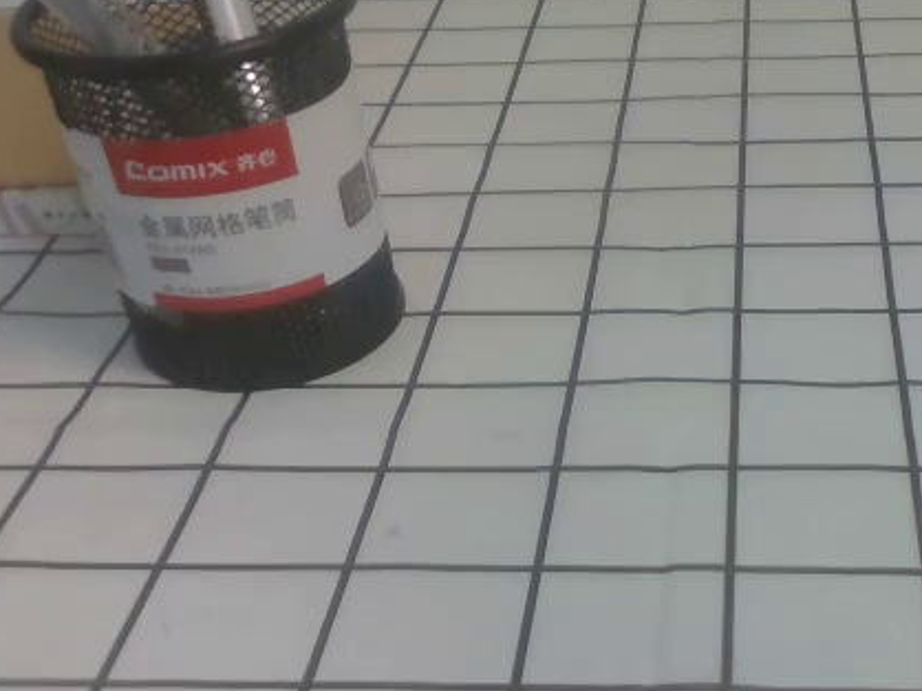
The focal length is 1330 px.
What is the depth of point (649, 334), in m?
0.408
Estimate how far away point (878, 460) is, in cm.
35.7
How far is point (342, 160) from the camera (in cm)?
37.3
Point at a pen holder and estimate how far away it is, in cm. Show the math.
Position in the image: (248, 232)
Endpoints: (82, 197), (370, 154)
Apparent size = √((370 − 82)² + (197 − 154)²) = 291 px
Actual size ≈ 7.8 cm
Depth = focal length × actual size ÷ apparent size = 1330 × 7.8 ÷ 291 = 35.6 cm
